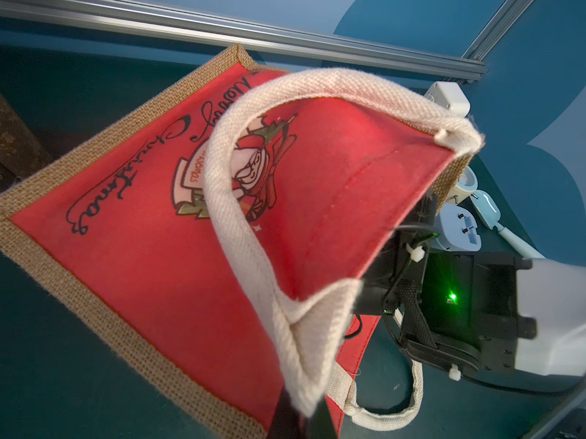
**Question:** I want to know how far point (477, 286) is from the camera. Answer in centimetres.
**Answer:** 17.4 cm

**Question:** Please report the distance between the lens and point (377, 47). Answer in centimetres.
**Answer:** 51.5 cm

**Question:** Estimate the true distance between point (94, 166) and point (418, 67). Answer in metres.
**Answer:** 0.640 m

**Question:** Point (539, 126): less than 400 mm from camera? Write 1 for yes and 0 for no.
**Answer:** 0

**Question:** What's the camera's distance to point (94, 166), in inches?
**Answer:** 6.8 in

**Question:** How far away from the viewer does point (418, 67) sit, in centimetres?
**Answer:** 56.2 cm

